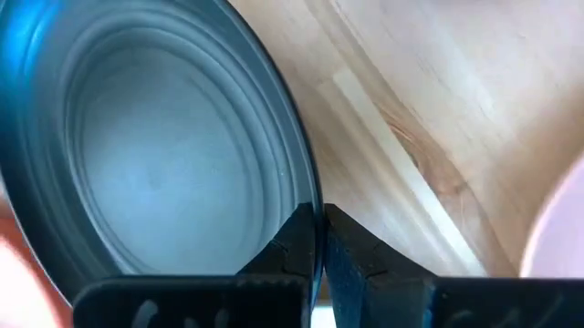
(1) Need to know the nearer one: point (469,204) or point (76,199).
Solution: Point (469,204)
(2) Need to know the nearer one: point (298,100) or point (460,75).
Solution: Point (460,75)
(3) What's the depth to point (508,106)? Give it in centimeters. Roughly is fine. Say it as you would aloud.
Solution: Fourteen centimetres
